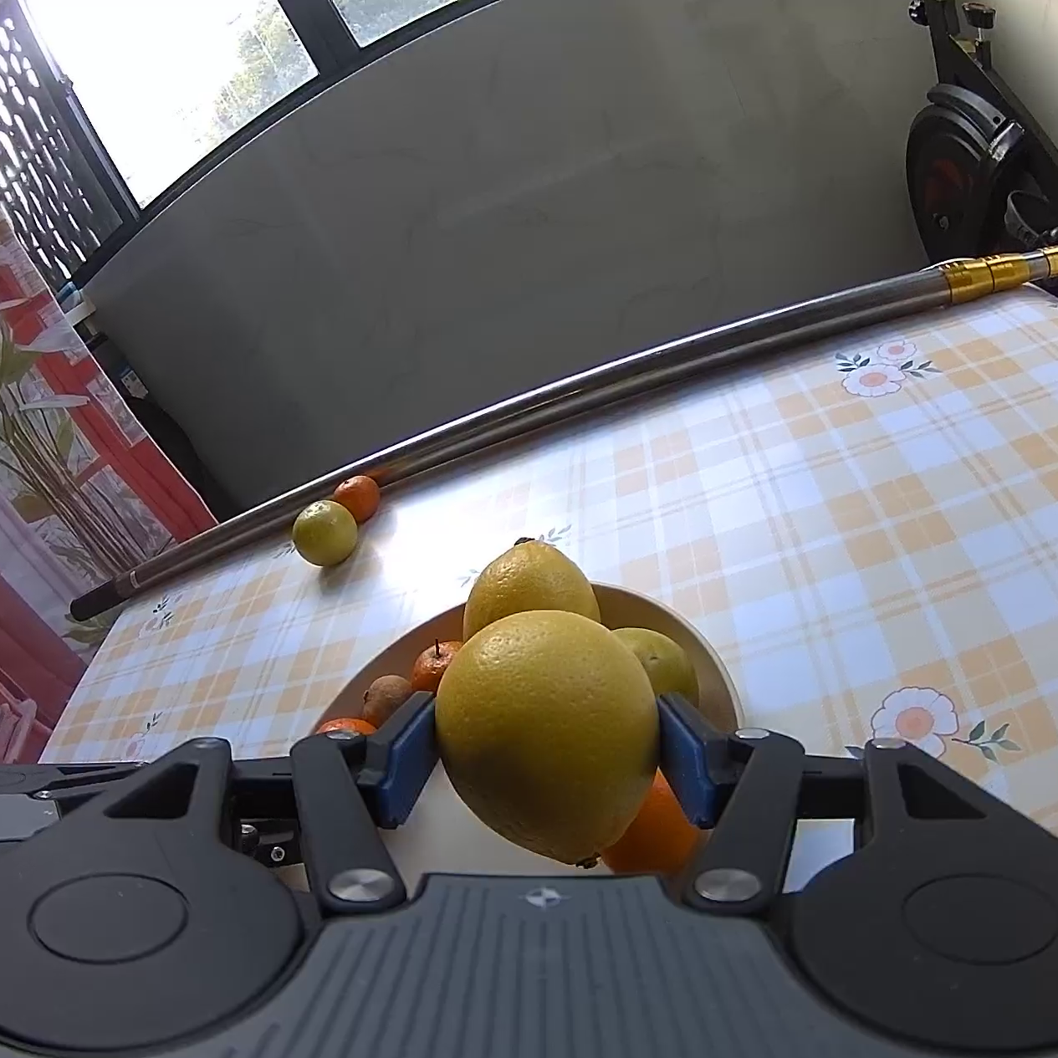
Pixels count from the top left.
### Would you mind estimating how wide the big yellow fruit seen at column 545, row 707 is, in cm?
About 4.7 cm.

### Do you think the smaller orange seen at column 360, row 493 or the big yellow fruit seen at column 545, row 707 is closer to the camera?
The big yellow fruit is nearer.

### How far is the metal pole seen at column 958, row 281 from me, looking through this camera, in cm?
The camera is 33.6 cm from the metal pole seen at column 958, row 281.

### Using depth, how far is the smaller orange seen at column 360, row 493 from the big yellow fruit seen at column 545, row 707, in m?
I get 0.378 m.

